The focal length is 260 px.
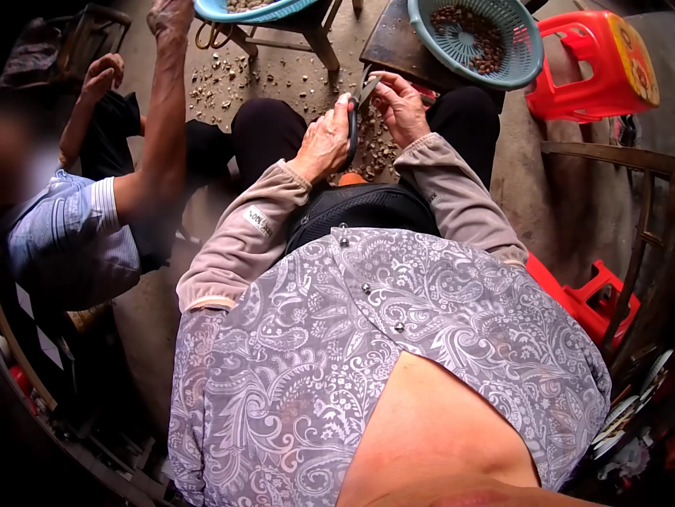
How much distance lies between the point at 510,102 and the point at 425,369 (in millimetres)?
963

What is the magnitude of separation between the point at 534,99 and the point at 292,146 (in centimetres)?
88.4

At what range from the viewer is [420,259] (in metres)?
0.252

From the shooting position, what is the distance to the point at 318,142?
36.1 cm

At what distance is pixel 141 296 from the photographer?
1052 mm

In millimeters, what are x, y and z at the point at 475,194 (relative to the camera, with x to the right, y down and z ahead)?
(194, -84, 324)

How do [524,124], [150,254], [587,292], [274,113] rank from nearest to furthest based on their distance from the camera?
[274,113] → [150,254] → [524,124] → [587,292]

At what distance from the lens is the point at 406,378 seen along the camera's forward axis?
169 millimetres

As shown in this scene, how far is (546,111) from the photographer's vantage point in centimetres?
58.3

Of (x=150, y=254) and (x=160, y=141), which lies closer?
(x=160, y=141)

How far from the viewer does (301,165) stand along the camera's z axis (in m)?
0.355

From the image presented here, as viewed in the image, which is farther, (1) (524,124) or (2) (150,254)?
(1) (524,124)

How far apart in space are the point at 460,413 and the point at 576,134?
3.832 ft

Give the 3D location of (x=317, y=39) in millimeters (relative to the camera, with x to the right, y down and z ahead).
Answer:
(-59, -503, 462)

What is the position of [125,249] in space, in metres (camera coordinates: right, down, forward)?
(-0.506, -0.006, 0.464)

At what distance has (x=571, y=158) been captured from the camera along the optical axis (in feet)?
2.293

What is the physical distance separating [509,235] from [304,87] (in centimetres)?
75.5

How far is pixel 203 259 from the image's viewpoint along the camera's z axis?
305mm

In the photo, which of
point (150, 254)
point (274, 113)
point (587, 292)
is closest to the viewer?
point (274, 113)

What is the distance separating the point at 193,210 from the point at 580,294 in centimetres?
168.5

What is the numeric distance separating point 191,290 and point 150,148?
21.6 centimetres

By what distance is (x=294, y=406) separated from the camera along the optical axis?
16.2 centimetres
